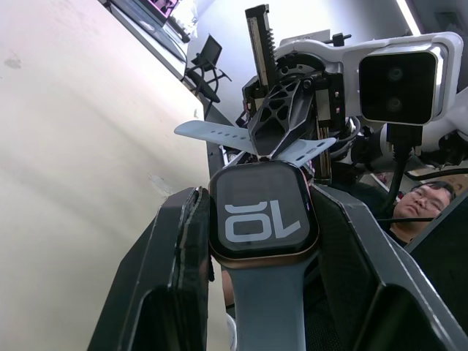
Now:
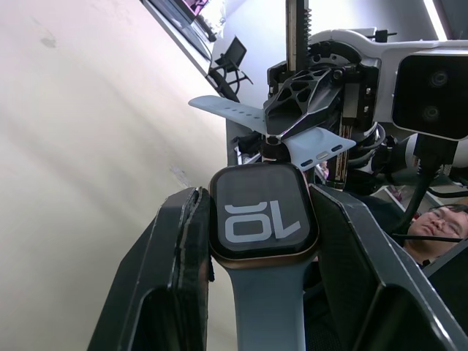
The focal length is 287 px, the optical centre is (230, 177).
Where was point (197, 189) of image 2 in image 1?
on the gripper
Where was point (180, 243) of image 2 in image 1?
on the gripper
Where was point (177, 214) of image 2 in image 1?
on the gripper
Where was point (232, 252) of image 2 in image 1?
on the gripper
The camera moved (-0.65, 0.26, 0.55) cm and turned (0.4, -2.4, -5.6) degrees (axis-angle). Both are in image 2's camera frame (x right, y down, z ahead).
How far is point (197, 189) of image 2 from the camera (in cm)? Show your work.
Match in image 1: it moves with the camera, so can't triangulate
Estimated depth ≈ 9.4 cm
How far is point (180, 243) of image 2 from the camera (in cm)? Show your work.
Match in image 1: it moves with the camera, so can't triangulate
Estimated depth ≈ 6.6 cm
